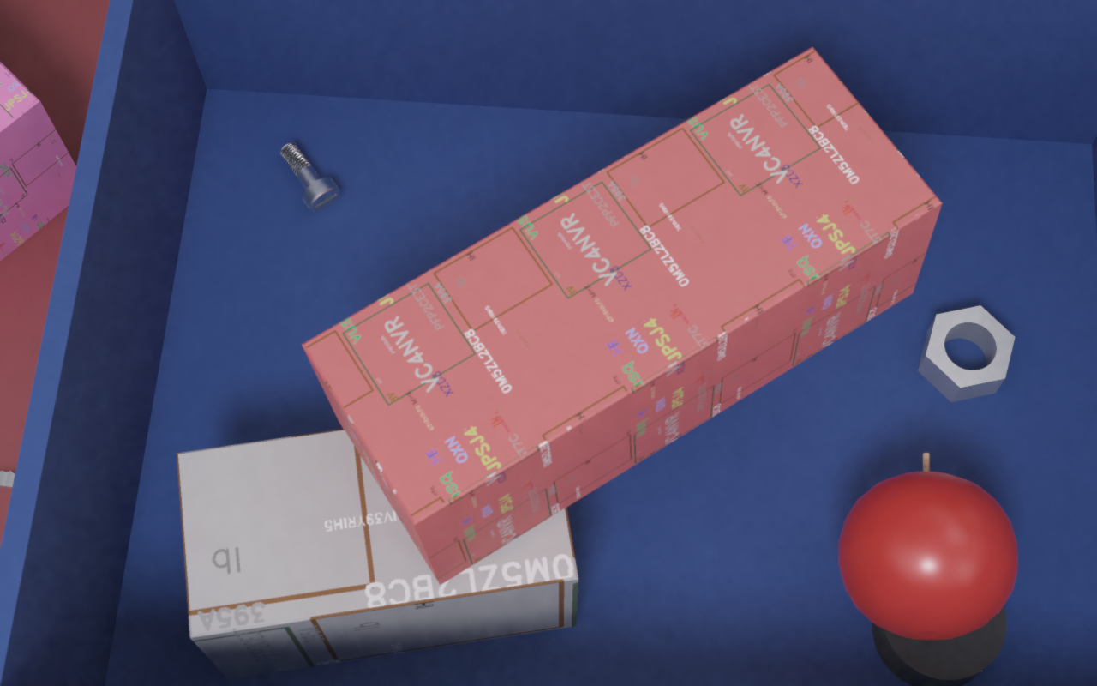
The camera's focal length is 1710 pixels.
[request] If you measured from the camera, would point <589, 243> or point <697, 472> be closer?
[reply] Point <589, 243>.
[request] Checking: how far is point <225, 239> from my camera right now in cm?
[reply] ~71.9 centimeters.
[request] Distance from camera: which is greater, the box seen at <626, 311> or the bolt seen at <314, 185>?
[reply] The bolt.
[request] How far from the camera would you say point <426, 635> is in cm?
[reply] ~63.2 centimeters.
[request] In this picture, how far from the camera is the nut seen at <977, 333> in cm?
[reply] ~69.1 centimeters.
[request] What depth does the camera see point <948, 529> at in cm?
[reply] ~58.3 centimeters.
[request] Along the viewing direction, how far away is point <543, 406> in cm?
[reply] ~53.4 centimeters.
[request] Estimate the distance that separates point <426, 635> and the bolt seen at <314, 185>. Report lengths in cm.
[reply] ~19.8 centimeters.
